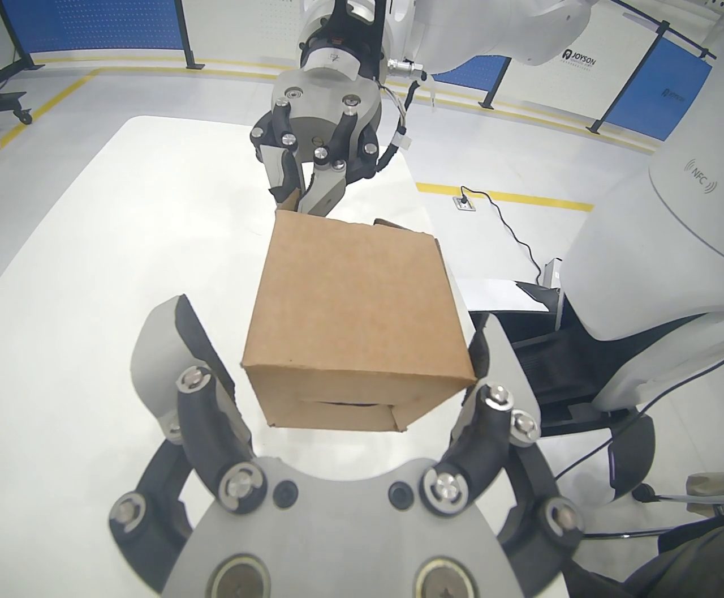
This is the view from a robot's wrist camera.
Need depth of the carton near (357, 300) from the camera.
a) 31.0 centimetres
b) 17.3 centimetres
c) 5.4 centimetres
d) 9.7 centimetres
d)

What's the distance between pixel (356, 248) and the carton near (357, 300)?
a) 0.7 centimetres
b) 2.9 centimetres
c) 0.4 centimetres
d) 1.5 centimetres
b)

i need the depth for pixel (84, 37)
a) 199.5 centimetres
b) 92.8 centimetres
a)

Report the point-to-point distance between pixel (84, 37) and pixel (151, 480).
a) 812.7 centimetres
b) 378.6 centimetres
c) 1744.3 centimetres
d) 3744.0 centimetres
b)

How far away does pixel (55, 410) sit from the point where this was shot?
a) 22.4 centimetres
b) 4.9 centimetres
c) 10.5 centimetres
a)

